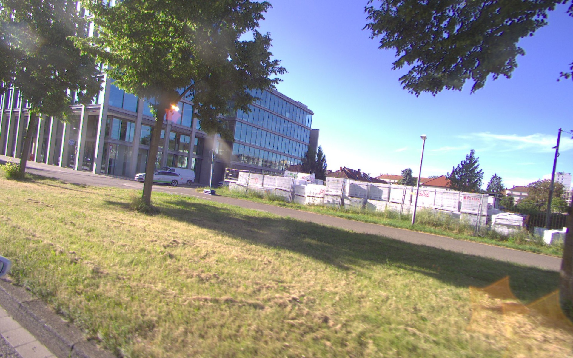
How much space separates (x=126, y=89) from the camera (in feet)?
28.8

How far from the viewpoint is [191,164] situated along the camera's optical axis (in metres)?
42.0

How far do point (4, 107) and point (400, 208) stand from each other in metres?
62.7

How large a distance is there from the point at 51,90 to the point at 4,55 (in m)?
1.94

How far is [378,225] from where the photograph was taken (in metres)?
14.4

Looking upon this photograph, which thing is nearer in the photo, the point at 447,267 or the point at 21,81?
the point at 447,267

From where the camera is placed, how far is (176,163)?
144 feet

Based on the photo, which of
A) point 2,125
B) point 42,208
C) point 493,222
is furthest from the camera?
point 2,125

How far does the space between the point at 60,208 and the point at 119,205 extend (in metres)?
2.57

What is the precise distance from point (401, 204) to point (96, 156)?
31.8 m

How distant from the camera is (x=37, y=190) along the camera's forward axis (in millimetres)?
10798

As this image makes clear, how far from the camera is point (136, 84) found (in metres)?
7.31

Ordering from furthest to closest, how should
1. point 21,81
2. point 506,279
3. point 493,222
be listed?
point 493,222 → point 21,81 → point 506,279

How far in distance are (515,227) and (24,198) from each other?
19602 millimetres

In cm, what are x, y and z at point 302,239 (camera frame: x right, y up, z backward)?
(42, -143, -837)

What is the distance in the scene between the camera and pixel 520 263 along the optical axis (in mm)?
8576

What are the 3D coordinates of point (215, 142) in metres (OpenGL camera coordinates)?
(-11.01, 6.58, -45.11)

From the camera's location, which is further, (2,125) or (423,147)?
(2,125)

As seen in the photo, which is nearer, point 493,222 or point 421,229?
point 421,229

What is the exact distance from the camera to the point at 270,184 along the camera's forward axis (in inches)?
859

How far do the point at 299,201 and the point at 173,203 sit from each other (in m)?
10.1

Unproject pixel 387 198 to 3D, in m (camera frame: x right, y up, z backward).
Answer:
(6.06, -0.68, -17.89)

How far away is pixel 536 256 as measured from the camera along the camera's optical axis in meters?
10.9
